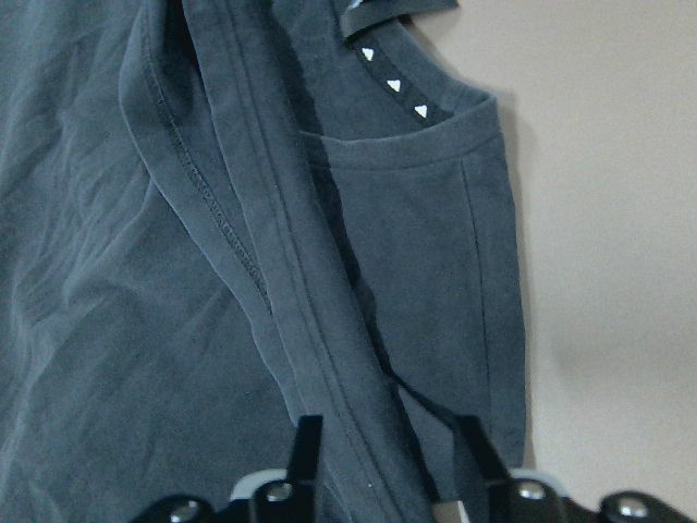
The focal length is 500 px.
**How far away does the spot at x=69, y=186 sit from the point where this was shot?
A) 15.0 centimetres
B) 59.4 centimetres
C) 29.8 centimetres**
C) 29.8 centimetres

**Please give distance of the spot at x=83, y=368 from the neck label at x=391, y=82.
A) 21.3 centimetres
B) 93.8 centimetres
C) 196.5 centimetres
D) 44.7 centimetres**
A) 21.3 centimetres

**How far back from the lens is the spot at x=301, y=146?
A) 22.7 centimetres
B) 12.4 centimetres**
A) 22.7 centimetres

**Please give distance of the spot at x=390, y=52 from the spot at x=69, y=186.
A) 10.3 centimetres
B) 20.2 centimetres
C) 5.3 centimetres**
B) 20.2 centimetres

**The neck label at x=391, y=82 — depth?
A) 74.0 centimetres
B) 50.8 centimetres
C) 34.8 centimetres
D) 23.9 centimetres**
D) 23.9 centimetres

**Say how far the spot at x=504, y=384 is from the spot at x=327, y=94.
A) 152.2 centimetres
B) 71.8 centimetres
C) 33.8 centimetres
D) 15.9 centimetres**
D) 15.9 centimetres

